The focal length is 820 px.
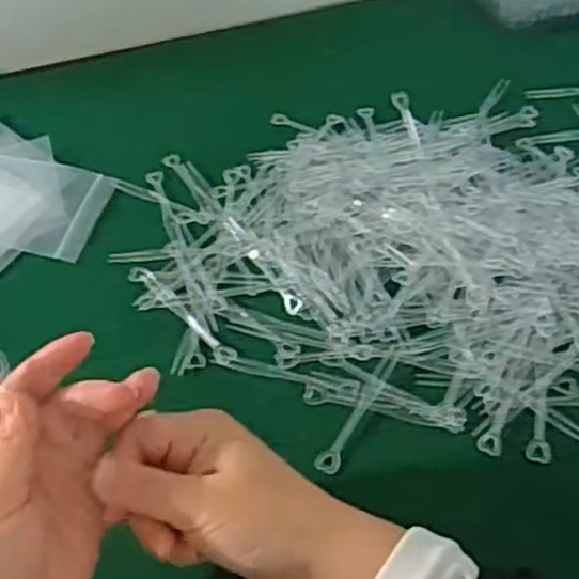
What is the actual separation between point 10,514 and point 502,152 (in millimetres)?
411

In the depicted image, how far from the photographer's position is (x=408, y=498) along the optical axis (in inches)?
17.13

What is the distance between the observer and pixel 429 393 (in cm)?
46.3

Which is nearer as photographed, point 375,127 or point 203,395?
point 203,395

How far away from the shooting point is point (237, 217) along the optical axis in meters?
0.551

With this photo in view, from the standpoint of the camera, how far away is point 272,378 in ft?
1.554

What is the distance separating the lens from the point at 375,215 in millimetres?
540

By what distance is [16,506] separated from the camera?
0.318 m

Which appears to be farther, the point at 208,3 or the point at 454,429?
the point at 208,3

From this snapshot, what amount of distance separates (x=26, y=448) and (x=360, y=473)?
0.185 m

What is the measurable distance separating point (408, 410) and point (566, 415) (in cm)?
8.4

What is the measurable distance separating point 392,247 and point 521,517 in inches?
7.07

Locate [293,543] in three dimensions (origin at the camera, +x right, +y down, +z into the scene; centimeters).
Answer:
(0.1, 10.7, 34.6)

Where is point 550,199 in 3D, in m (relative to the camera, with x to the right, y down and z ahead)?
(0.166, -0.057, 0.547)

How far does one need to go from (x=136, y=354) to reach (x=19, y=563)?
0.179 meters

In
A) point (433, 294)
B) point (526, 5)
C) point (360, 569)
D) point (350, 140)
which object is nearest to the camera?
point (360, 569)

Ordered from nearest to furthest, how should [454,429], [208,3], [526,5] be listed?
[454,429], [526,5], [208,3]

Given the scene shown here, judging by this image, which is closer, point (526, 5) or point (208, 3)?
point (526, 5)

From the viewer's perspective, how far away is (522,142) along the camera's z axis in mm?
602

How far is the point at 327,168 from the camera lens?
570 mm

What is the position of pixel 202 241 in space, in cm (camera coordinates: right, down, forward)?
(-5.7, -3.1, 53.9)

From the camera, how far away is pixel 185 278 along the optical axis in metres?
0.518
